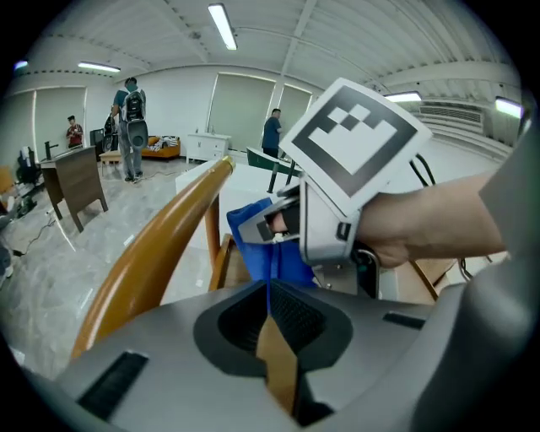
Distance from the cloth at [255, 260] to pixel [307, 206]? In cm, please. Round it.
Around 9 centimeters
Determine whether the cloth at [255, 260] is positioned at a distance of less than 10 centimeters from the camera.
No
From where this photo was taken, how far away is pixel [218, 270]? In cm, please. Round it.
Around 17 centimeters
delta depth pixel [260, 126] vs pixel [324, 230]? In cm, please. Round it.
Around 293 centimeters
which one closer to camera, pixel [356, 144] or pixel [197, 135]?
Pixel [356, 144]
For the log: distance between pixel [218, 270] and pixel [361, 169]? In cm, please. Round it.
Around 20 centimeters
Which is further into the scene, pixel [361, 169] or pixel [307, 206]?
Pixel [307, 206]
